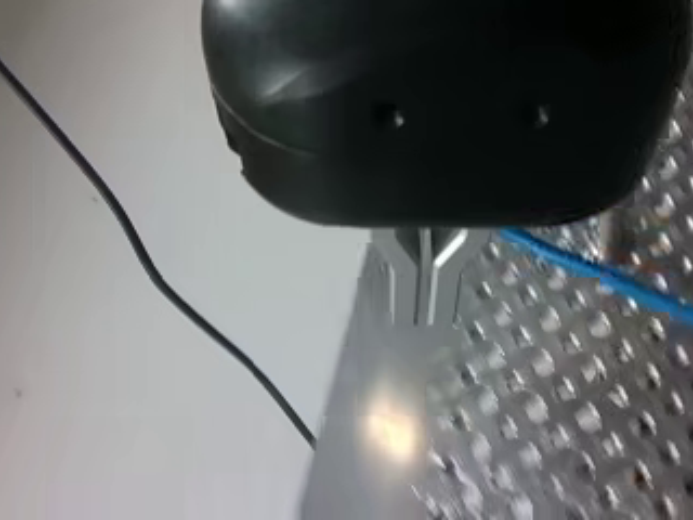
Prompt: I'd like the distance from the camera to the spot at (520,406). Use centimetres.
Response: 26.8 cm.

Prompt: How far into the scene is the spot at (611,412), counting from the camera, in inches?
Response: 10.0 in.

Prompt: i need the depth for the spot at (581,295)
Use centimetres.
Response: 28.0 cm.

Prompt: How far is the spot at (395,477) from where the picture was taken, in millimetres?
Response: 271 mm.

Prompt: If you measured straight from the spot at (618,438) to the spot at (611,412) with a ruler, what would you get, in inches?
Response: 0.4 in.

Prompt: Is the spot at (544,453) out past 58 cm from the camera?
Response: Nope.

